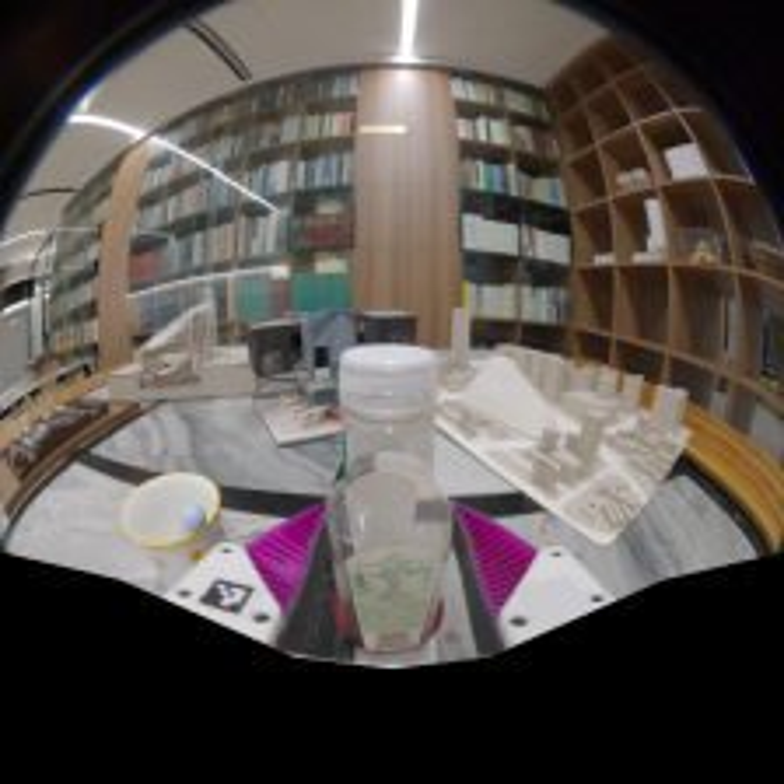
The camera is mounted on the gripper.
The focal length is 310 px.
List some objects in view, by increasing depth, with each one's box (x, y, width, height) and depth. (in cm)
light blue ball: [178, 504, 28, 32], 15.4 cm
white cup: [119, 472, 105, 116], 18.5 cm
white architectural model: [438, 343, 252, 199], 43.0 cm
white architectural model: [256, 396, 84, 48], 57.9 cm
white architectural model: [108, 301, 148, 98], 67.4 cm
wooden shelf: [616, 336, 49, 49], 158.4 cm
wooden shelf: [567, 150, 39, 60], 167.0 cm
wooden shelf: [574, 203, 38, 63], 183.0 cm
bookcase: [452, 70, 118, 284], 190.1 cm

